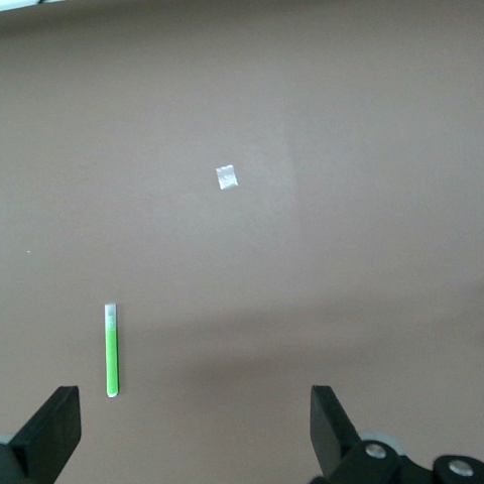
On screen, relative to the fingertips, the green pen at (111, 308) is higher.
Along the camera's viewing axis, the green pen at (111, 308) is 21.8 inches out.
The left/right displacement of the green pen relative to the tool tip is 5.7 inches to the left.
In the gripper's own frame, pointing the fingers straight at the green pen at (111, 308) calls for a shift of 5.7 inches to the left and 2.3 inches down.
